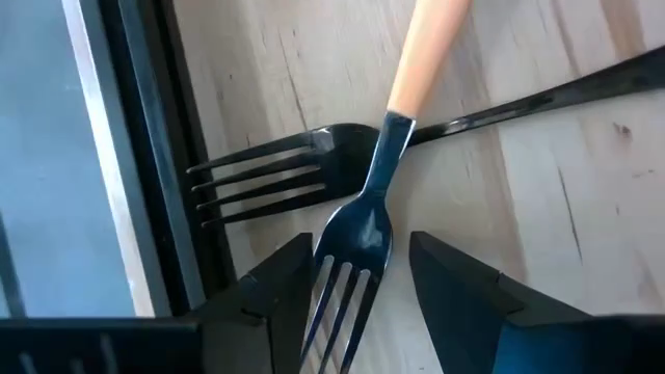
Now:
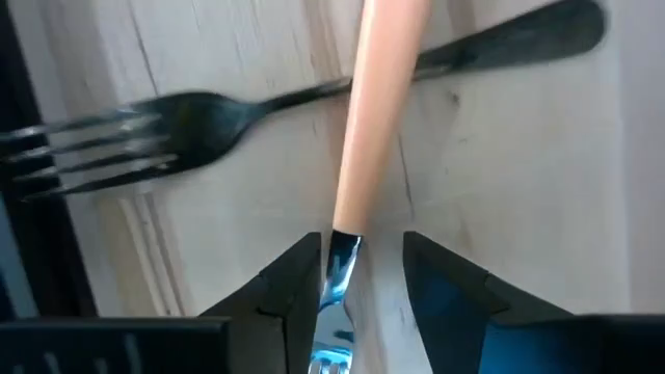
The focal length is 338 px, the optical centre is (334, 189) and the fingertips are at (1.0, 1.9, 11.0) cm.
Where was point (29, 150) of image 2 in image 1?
[200, 184]
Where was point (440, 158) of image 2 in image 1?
[611, 194]
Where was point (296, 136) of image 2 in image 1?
[444, 171]
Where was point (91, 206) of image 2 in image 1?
[244, 233]
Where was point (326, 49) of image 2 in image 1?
[477, 90]
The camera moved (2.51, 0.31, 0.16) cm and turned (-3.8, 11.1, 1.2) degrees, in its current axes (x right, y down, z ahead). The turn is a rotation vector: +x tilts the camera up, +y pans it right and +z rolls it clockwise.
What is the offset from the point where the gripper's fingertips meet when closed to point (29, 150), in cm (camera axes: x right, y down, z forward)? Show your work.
Same point in image 1: (200, 184)
Lens distortion: small
Without the rotation = (200, 184) rotated by (3.8, -11.1, -1.2) degrees = (116, 164)
Parallax in x = 116 - 29 = 87 px
Pixels from centre = 116 - 334 = -218 px
Depth = (focal length * move right - pixels from centre * move ahead) / parallax = (338 * 2.51 - (-218) * 0.16) / 87 = (848.38 - (-34.88)) / 87 = 883.26 / 87 = 10.2 cm
Right of the camera ≈ -9.4 cm
Down from the camera ≈ -1.2 cm
Offset = (right, down, depth) - fingertips = (-9.4, -1.2, 10.2) - (1.0, 1.9, 11.0) = (-10.4, -3.1, -0.8) cm
Would closing now pinch that exact spot? no
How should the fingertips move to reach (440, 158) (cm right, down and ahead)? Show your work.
Same point in image 1: (611, 194)
Lens distortion: small
Without the rotation = (611, 194) rotated by (3.8, -11.1, -1.2) degrees = (516, 168)
Parallax in x = 516 - 440 = 76 px
Pixels from centre = 516 - 334 = 182 px
Depth = (focal length * move right - pixels from centre * move ahead) / parallax = (338 * 2.51 - 182 * 0.16) / 76 = (848.38 - 29.12) / 76 = 819.26 / 76 = 10.8 cm
Right of the camera = (x - centre x) * depth / focal length = (440 - 334) * 10.8 / 338 = 3.4 cm
Down from the camera = (y - centre y) * depth / focal length = (158 - 189) * 10.8 / 338 = -1.0 cm
Offset = (right, down, depth) - fingertips = (3.4, -1.0, 10.8) - (1.0, 1.9, 11.0) = (2.4, -2.9, -0.2) cm
Would closing now pinch that exact spot? no
